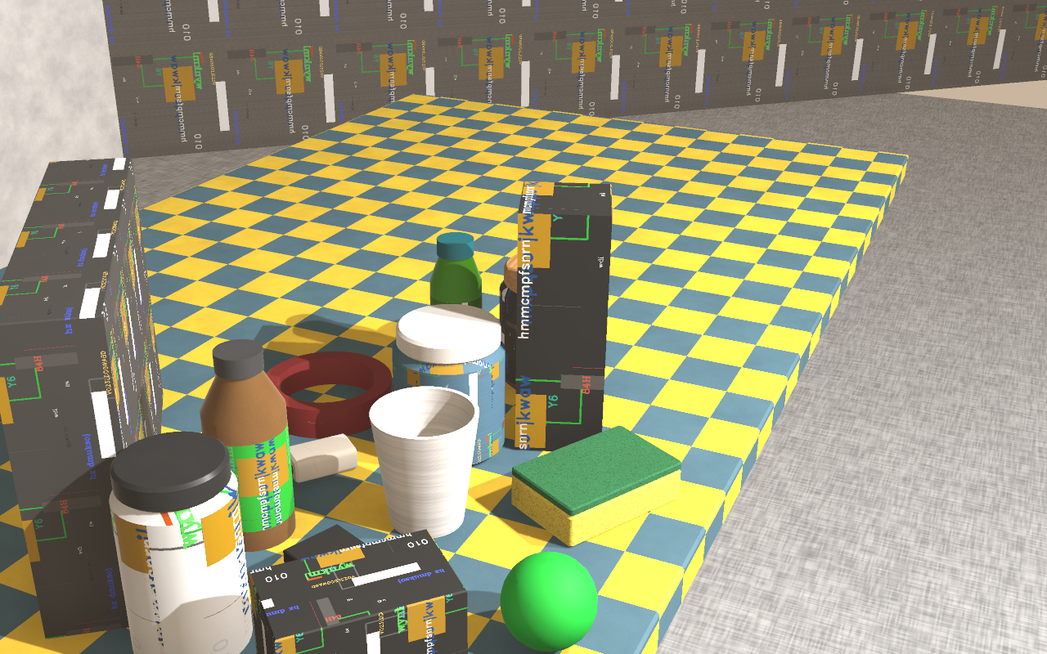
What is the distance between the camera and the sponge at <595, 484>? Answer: Somewhere near 760 millimeters.
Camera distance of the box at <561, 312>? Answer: Its depth is about 808 millimeters.
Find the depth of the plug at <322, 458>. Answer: Maybe 812 millimeters.
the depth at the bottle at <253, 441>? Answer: Its depth is about 707 millimeters.
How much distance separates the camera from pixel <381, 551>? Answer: 596 millimeters from the camera.
